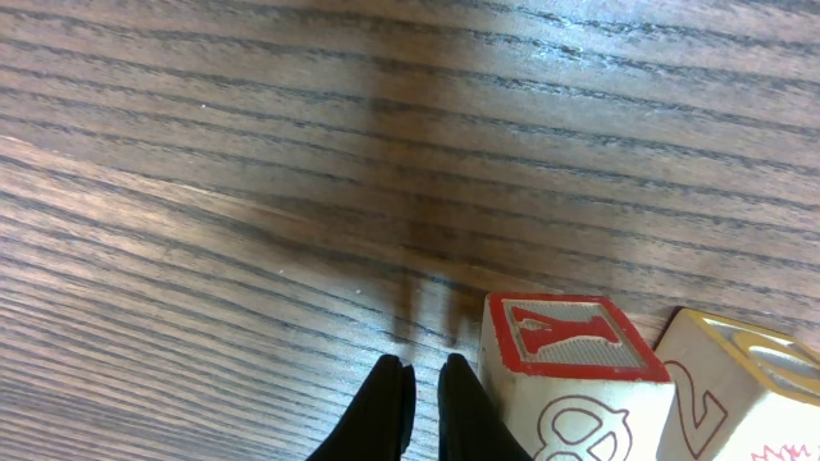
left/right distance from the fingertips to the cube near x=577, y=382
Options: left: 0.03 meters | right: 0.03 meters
right: 0.03 meters
